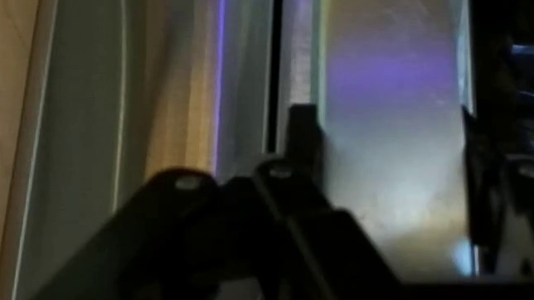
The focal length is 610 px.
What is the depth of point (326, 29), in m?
0.171
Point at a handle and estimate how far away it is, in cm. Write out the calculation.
Position in the image: (389, 43)
Edge pixels: (311, 68), (456, 59)
Size in the image = sqrt((456 - 311)^2 + (68 - 59)^2) = 145 px
Physical size: about 3.9 cm
Depth = focal length * physical size / size in the image = 610 * 3.9 / 145 = 16.4 cm
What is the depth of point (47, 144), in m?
0.199
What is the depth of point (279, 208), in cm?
11.3
